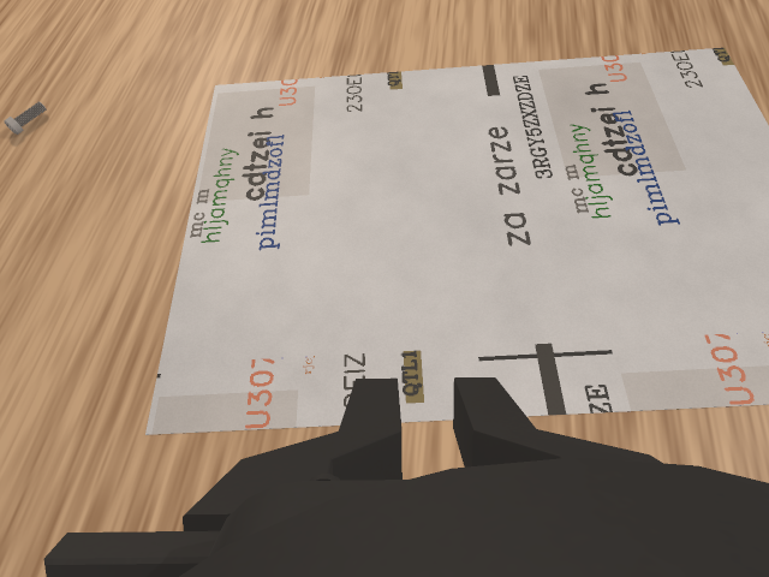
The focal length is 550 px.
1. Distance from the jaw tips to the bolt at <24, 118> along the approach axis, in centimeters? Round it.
21 centimeters.
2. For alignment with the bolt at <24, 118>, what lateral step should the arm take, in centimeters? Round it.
Left 21 centimeters.
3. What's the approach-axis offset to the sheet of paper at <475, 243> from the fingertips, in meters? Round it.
0.13 meters.
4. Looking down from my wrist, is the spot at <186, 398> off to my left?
Yes.
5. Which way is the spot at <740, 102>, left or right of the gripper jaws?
Right.
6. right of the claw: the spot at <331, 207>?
No.
